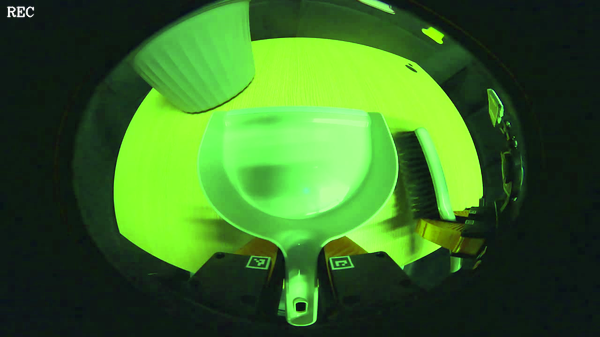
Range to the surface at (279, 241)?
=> approx. 10.7 centimetres
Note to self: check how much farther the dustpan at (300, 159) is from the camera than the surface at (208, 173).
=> approx. 3.4 centimetres
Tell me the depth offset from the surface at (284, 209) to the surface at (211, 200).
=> approx. -3.6 centimetres
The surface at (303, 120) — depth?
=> approx. 16.7 centimetres
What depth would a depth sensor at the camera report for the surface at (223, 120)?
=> approx. 15.9 centimetres
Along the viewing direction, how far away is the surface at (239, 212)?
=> approx. 13.2 centimetres
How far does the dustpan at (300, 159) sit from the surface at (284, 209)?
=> approx. 6.5 centimetres
